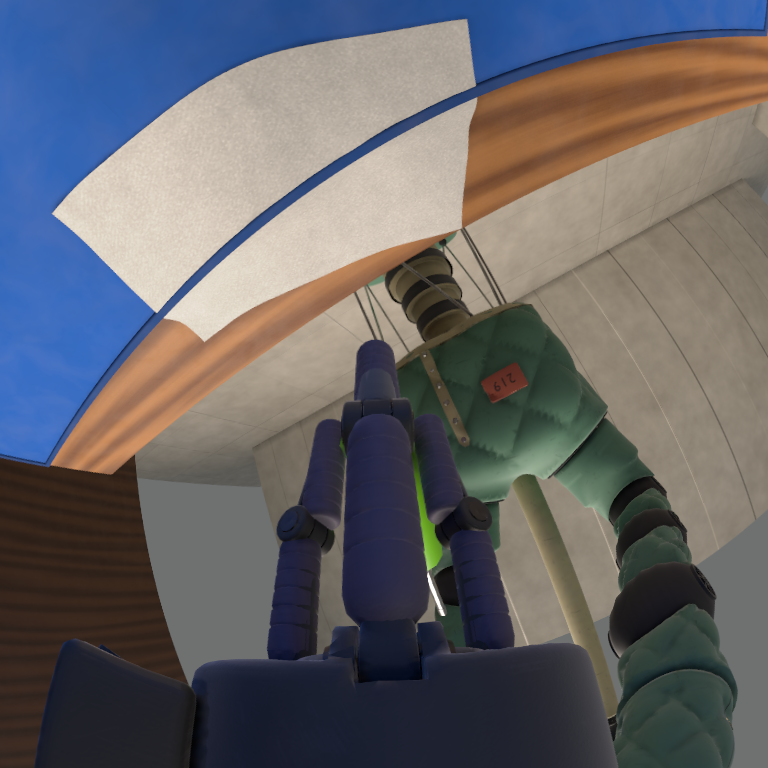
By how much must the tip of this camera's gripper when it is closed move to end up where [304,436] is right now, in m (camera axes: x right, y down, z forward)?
(-0.553, 0.351, 2.249)

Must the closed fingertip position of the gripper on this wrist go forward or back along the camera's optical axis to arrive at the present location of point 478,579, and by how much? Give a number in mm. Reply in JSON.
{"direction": "back", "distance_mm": 45}

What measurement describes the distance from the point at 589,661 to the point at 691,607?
0.244 m

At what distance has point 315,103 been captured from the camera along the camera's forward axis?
0.153m

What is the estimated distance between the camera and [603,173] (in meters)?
1.197

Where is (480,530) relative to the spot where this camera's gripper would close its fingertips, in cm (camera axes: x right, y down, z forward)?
(3.2, 3.1, -3.1)

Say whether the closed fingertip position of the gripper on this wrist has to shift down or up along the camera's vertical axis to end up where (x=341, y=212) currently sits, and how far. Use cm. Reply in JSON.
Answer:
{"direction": "up", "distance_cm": 15.0}

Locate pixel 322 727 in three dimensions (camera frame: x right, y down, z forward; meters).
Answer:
(-0.007, 0.038, 0.025)

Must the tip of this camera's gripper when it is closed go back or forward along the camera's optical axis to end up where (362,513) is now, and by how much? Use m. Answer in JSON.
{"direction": "back", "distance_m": 0.077}

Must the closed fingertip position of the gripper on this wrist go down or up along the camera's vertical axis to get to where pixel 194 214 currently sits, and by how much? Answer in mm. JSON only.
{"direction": "up", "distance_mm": 127}

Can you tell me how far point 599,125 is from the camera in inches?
8.74

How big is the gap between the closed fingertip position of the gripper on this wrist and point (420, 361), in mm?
471

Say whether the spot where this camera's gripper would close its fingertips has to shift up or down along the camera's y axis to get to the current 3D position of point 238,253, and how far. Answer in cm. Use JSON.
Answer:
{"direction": "up", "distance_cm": 11.3}

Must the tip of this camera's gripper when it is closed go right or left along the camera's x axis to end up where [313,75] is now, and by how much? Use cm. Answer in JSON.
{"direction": "left", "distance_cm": 3.7}

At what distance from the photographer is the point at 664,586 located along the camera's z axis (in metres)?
0.175

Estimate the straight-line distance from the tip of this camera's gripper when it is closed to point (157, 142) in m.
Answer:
0.196

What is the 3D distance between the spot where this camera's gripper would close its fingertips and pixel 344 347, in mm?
1709

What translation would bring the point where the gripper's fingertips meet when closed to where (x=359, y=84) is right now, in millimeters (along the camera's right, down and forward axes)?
(-12, -189, 18)

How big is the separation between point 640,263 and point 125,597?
302.3cm

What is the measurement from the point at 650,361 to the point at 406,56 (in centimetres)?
205.3
